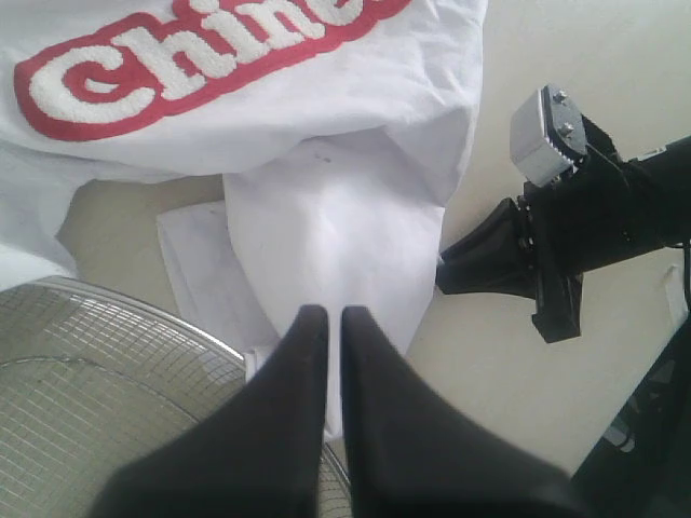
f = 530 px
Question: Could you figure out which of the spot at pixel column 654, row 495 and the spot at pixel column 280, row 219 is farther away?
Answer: The spot at pixel column 654, row 495.

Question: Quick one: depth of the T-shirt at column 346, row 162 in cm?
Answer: 36.1 cm.

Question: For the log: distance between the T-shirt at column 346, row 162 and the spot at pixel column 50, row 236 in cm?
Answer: 18.5 cm.

